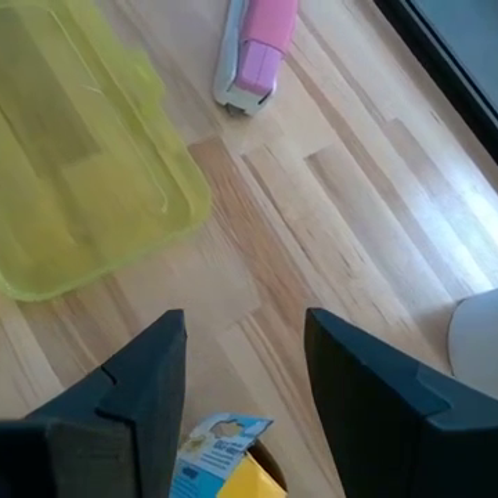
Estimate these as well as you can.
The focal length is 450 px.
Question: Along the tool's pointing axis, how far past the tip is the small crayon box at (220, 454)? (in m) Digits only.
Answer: 0.060

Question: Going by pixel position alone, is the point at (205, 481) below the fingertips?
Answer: yes

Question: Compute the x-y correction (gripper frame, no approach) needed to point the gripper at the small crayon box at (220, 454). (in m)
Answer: left: 0.006; down: 0.101

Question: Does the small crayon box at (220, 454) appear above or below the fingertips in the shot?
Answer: below

